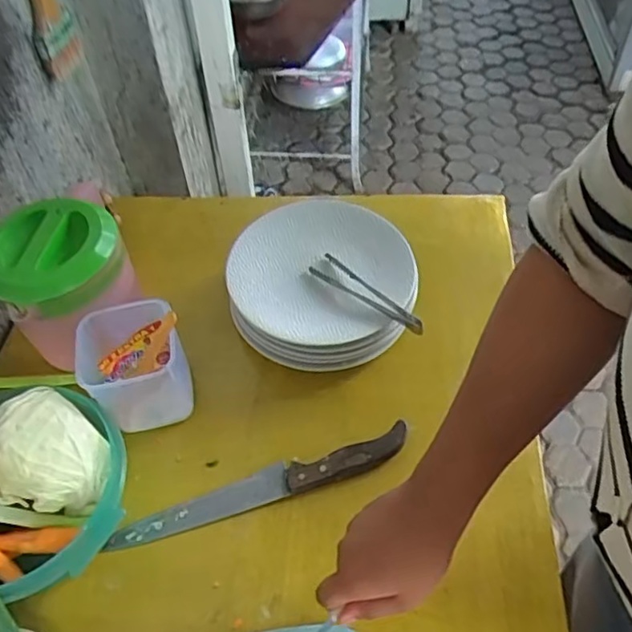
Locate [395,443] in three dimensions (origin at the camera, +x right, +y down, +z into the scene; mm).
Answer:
(77, 122, 590)

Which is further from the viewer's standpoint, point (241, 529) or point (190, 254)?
point (190, 254)

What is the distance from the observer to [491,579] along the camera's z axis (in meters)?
0.520

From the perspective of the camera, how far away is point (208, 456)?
61.7cm

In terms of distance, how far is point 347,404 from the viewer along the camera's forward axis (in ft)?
2.115

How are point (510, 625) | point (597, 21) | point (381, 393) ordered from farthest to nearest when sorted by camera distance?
1. point (597, 21)
2. point (381, 393)
3. point (510, 625)

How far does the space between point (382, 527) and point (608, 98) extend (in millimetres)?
2296

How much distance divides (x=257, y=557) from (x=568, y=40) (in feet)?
8.620

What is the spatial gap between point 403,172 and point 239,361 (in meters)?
1.445

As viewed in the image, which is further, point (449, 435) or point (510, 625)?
point (510, 625)

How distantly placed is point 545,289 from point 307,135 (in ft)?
5.794

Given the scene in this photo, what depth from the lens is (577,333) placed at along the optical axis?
1.394ft

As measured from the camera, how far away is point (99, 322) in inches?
23.66

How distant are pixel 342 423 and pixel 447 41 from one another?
7.539 feet

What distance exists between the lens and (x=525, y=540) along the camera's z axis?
1.750ft

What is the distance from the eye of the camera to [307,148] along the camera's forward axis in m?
2.118

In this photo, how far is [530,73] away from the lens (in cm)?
235.6

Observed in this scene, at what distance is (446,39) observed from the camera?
2511 mm

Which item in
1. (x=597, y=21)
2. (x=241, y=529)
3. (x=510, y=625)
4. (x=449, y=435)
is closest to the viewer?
(x=449, y=435)

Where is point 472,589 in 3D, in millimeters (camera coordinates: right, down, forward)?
(132, 229, 517)

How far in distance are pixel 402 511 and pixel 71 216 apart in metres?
0.439

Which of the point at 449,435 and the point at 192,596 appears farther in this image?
the point at 192,596

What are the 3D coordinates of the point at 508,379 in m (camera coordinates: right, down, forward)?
(0.135, 0.045, 0.433)
